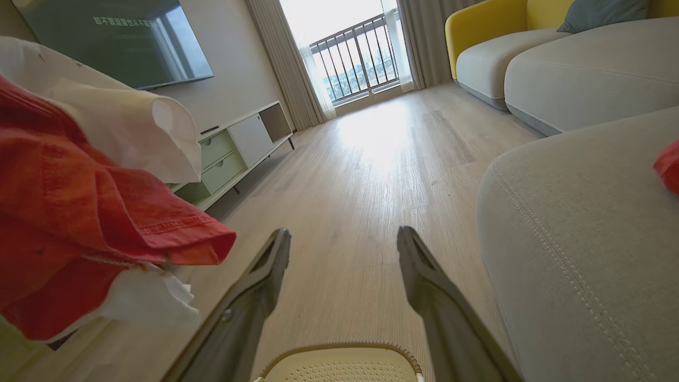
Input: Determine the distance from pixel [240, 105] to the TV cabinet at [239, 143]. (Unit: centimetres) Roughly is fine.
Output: 90
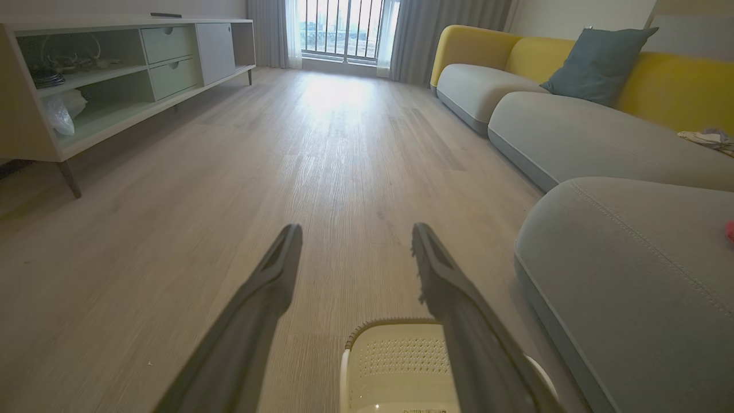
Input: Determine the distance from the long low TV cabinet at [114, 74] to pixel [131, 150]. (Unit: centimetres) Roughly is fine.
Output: 34
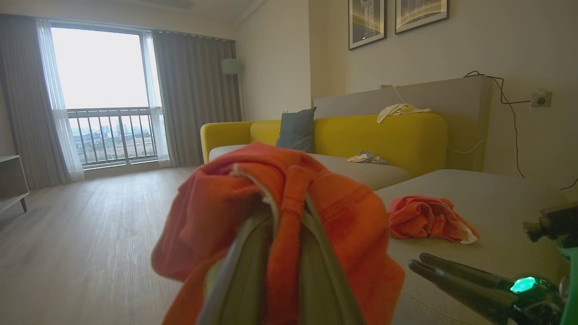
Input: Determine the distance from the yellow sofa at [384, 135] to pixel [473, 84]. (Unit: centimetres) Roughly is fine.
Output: 56
